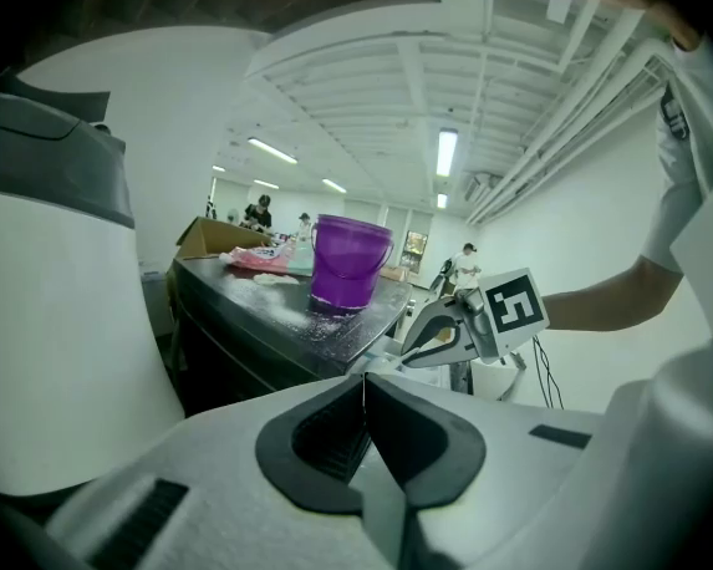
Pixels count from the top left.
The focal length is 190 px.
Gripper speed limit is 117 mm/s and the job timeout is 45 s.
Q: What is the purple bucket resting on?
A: The purple bucket is on top of a dark table.
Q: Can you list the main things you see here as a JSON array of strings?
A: ["purple bucket", "dark table", "white powder", "cardboard box", "pink and white plastic bag", "gripper with black fingers", "black and white square marker", "ceiling lights", "ceiling pipes", "people"]
Q: For the log: distance between pixel (290, 141) and the round purple plastic tub at (349, 263)? In m, please. Tell me briefly.
A: About 3.99 meters, straight-line.
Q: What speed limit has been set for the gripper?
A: The gripper speed limit is 117 mm/s.
Q: Answer this for the image: the round purple plastic tub at (349, 263) closer to the camera than pixel (461, 118)? True or false?
A: true
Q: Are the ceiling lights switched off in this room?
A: No, they are on.
